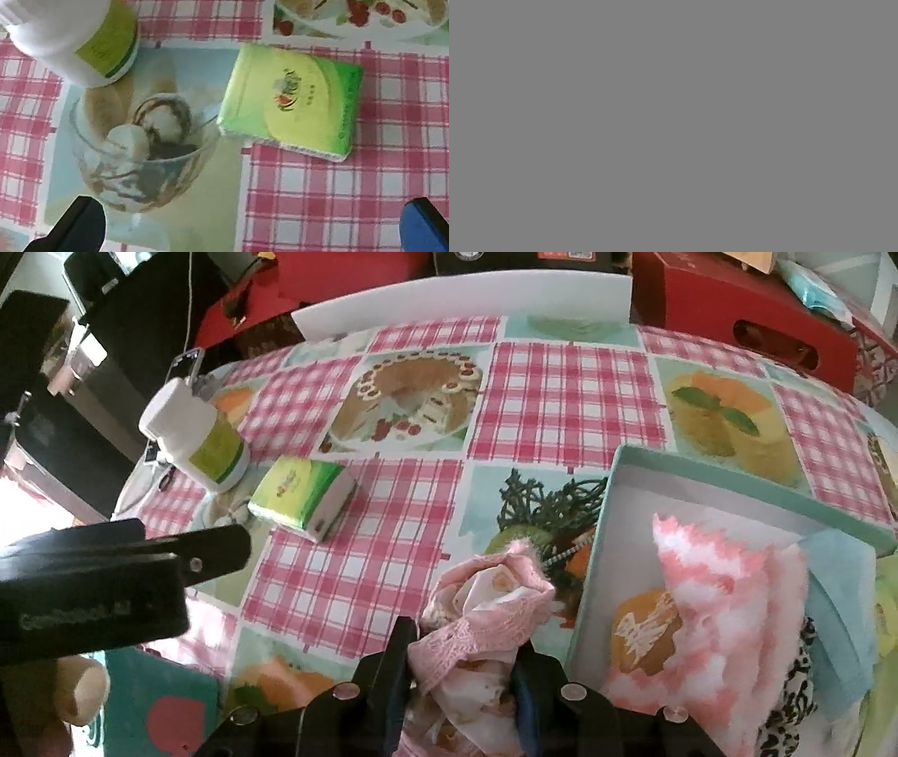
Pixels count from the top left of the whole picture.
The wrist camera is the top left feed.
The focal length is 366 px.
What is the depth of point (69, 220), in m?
0.089
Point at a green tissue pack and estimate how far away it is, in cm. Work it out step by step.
Pixel: (292, 109)
Endpoints: (227, 86), (356, 115)
Apparent span = √((356 − 227)² + (115 − 86)²) = 132 px
Physical span ≈ 6.3 cm
Distance = focal length × physical span ÷ apparent span = 366 × 6.3 ÷ 132 = 17.5 cm
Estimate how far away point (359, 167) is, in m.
0.180
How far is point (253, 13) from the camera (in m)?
0.214
